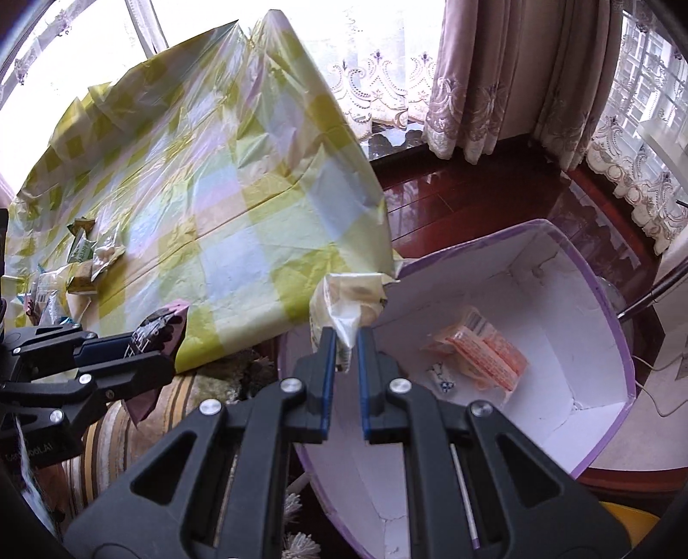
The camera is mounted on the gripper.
**Need depth of the point at (442, 378) from the camera.**
10.2 inches

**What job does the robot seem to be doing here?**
Clearing wrappers into a bin.

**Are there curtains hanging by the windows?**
Yes, there are.

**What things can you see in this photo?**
A checked plastic tablecloth, crumpled wrappers, a white bin with a purple rim, dark robot grippers, curtains, windows and a shiny reddish-brown floor.

**Give me the depth of the point at (481, 348).**
9.1 inches

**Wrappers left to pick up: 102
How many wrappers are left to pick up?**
There are 102 wrappers left to pick up.

**Compare the depth of point (205, 231) and point (404, 93). Which is farther?**
point (404, 93)

